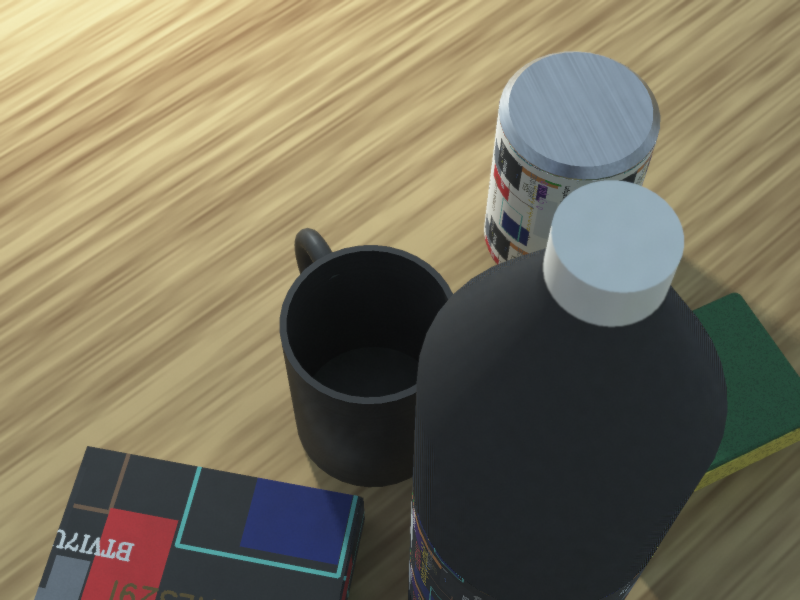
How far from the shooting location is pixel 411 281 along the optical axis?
52.9cm

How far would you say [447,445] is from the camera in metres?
0.32

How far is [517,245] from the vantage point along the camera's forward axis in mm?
588

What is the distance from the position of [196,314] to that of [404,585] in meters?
0.18

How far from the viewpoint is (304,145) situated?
2.175ft

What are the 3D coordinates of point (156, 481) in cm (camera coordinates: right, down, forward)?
(-11.0, 8.2, 53.3)

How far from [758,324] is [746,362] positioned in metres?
0.02

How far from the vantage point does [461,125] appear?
2.199 ft

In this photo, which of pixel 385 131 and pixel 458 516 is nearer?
pixel 458 516

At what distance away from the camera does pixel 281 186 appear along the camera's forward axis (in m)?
0.65

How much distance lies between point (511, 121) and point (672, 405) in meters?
0.26

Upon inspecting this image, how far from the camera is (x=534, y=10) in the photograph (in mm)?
713

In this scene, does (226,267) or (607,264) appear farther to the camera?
(226,267)

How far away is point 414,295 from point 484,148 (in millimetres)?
155

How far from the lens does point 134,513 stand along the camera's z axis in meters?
0.53

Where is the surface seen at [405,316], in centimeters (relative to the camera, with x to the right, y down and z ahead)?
(0.3, 0.8, 56.0)

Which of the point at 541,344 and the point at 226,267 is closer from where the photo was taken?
the point at 541,344

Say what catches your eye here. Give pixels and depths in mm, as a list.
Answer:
- can [563,142]: 528 mm
- bottle [563,411]: 293 mm
